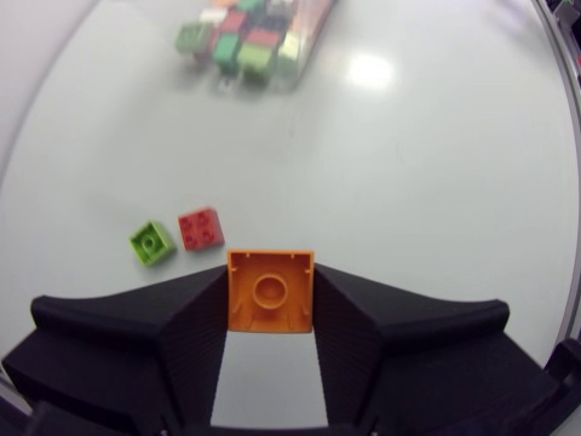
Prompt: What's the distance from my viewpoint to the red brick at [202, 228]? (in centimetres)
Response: 22.0

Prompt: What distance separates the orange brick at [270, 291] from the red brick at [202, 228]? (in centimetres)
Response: 13.6

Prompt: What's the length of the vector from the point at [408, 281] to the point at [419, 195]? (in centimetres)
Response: 7.9

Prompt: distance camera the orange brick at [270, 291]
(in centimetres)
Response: 10.3

